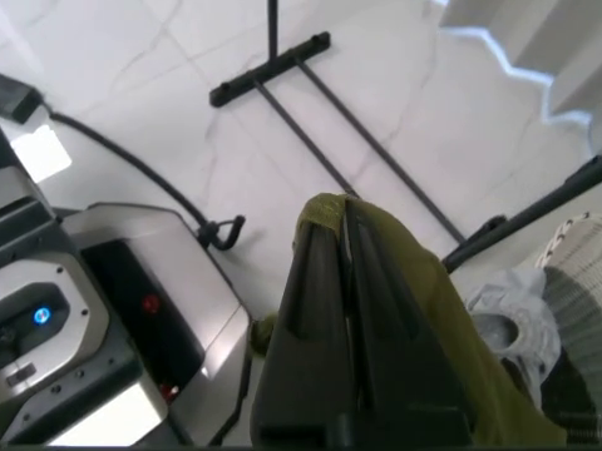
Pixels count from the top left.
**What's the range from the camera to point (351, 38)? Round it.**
approximately 124 cm

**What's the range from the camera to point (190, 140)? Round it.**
approximately 108 cm

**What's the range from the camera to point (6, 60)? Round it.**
approximately 113 cm

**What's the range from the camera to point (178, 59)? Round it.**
approximately 117 cm

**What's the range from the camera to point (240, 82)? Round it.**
approximately 112 cm

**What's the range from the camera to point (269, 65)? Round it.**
approximately 113 cm

